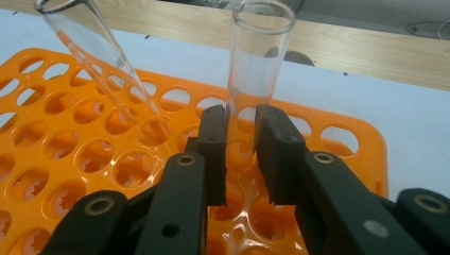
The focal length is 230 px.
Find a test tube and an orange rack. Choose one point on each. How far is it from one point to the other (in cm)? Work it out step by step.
Test tube: pixel (72, 17), depth ~ 6.7 cm
Orange rack: pixel (73, 153), depth ~ 11.6 cm
Difference across the image ~ 5.6 cm
Depth difference = 11.6 - 6.7 = 4.9 cm
Total distance = sqrt(difference across the image**2 + depth difference**2) = sqrt(5.6**2 + 4.9**2) = 7.4 cm
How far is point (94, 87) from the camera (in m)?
0.142
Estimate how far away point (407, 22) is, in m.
1.304
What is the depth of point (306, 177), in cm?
7.1
